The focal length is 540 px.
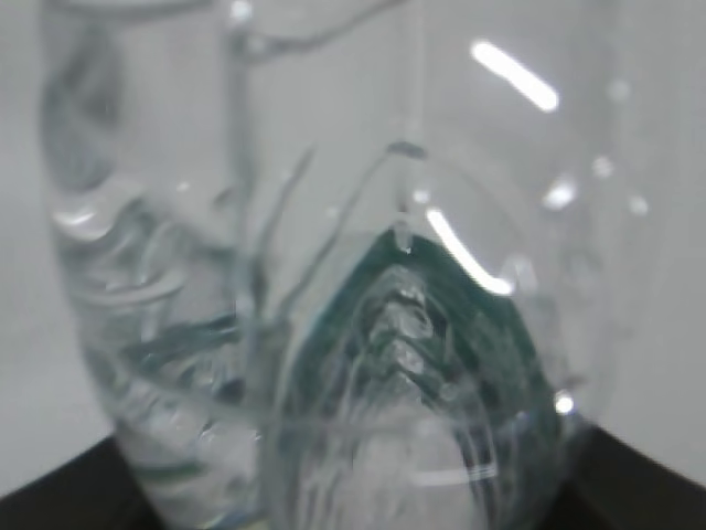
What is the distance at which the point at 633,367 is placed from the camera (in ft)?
1.16

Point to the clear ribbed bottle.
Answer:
[332,332]

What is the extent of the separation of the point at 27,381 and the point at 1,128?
10.7 cm

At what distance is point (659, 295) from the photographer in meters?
0.36

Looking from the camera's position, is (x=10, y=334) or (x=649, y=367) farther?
(x=649, y=367)

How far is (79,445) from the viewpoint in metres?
0.28

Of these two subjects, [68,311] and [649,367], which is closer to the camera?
[68,311]

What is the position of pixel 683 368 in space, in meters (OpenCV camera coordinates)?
(0.212, 0.080, 0.353)

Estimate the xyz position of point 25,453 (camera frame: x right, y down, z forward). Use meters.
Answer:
(-0.146, 0.092, 0.241)

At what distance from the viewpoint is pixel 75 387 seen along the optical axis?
0.877 feet

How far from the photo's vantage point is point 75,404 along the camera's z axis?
0.27m

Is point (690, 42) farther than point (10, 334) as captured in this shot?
Yes

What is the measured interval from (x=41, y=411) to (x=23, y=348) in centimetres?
3.5

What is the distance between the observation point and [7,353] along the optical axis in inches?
8.79

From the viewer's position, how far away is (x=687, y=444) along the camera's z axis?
35.5cm

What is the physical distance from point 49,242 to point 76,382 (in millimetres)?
75

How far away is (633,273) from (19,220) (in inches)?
13.62

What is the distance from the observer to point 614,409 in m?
0.35
